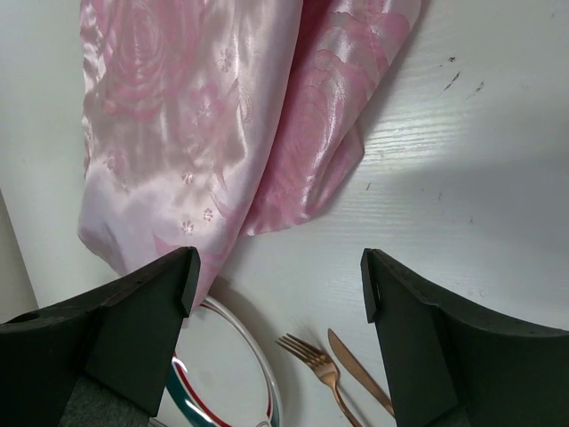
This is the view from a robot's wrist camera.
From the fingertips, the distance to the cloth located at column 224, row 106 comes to 16.6 cm.
